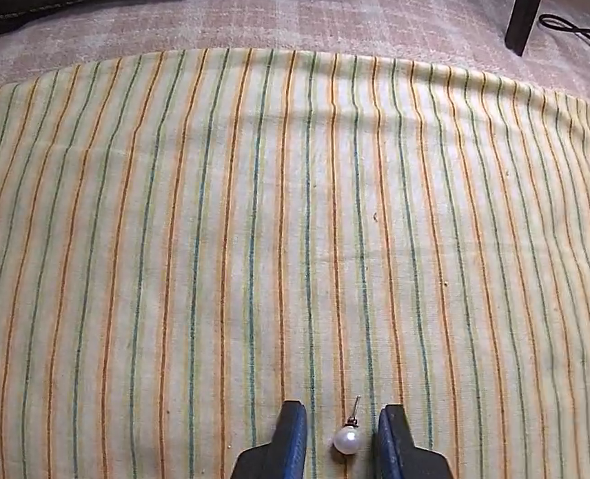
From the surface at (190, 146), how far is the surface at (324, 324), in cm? 8.2 centimeters.
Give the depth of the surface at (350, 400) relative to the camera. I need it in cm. 12.3 centimeters.
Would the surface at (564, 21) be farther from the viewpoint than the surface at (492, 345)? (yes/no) Yes.
